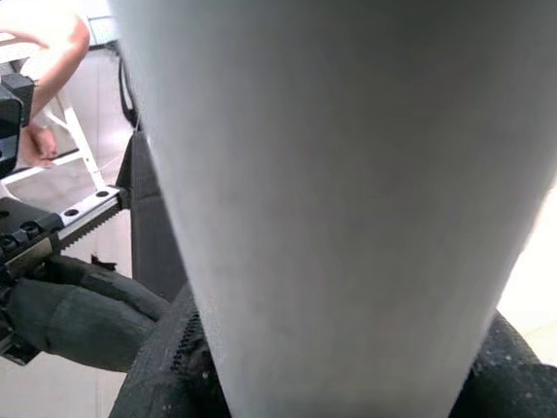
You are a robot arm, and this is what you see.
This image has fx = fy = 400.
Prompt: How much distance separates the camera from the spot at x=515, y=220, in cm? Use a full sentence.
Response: The estimated depth of the spot at x=515, y=220 from the camera is 5.0cm.

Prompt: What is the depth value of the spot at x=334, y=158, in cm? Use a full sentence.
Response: Measured from the camera, the spot at x=334, y=158 is 4.5cm away.

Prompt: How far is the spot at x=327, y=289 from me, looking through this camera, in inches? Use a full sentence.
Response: From the lens, the spot at x=327, y=289 is about 2.1in away.

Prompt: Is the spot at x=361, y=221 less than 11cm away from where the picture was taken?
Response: yes

